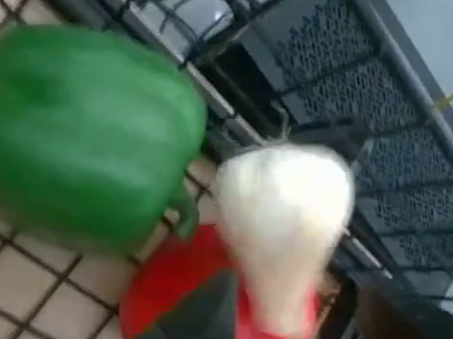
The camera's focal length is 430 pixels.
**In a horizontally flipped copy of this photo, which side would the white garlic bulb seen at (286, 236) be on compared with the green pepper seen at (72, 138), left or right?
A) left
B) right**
A

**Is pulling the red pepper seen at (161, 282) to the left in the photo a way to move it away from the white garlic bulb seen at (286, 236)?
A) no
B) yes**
B

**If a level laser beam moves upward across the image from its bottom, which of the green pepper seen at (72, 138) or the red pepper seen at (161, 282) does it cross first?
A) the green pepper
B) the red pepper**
B

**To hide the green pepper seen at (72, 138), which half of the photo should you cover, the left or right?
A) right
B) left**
B

